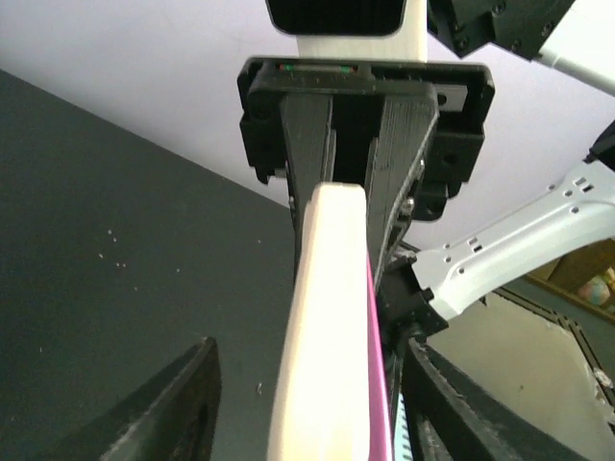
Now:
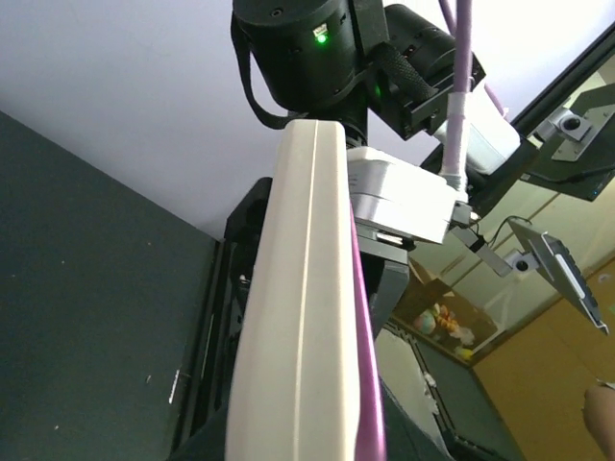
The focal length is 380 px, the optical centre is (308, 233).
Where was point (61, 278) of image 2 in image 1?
[177, 286]
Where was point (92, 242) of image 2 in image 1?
[205, 246]
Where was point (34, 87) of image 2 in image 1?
[151, 102]
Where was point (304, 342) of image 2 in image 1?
moved
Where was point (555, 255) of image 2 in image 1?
out of view
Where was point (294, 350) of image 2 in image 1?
moved
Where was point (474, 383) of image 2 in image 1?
out of view
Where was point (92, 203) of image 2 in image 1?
[205, 206]
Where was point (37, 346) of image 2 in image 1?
[157, 357]
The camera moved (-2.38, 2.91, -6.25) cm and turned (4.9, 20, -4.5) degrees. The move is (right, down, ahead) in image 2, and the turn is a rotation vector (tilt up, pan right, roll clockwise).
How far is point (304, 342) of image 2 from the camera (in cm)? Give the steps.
In image 1: it moved, so can't triangulate
Depth by eye ≈ 5.7 cm
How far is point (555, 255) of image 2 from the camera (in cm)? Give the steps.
In image 1: out of view, so can't triangulate
Depth by eye ≈ 60.3 cm
